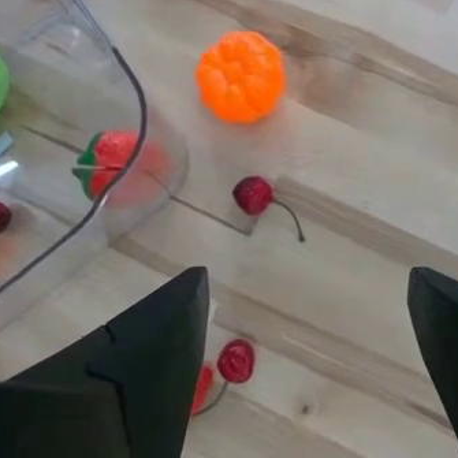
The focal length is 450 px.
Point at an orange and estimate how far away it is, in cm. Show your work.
Position in the image: (239, 74)
Endpoints: (211, 108), (274, 45)
Size in the image = sqrt((274 - 211)^2 + (108 - 45)^2) = 89 px
True size: about 4.9 cm
Depth = focal length * true size / size in the image = 450 * 4.9 / 89 = 24.8 cm
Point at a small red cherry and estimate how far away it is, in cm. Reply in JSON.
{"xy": [254, 192], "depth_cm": 25.9}
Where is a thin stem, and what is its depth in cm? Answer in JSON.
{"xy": [282, 204], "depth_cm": 27.4}
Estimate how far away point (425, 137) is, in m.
0.27
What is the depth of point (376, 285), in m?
0.27
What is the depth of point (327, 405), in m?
0.26
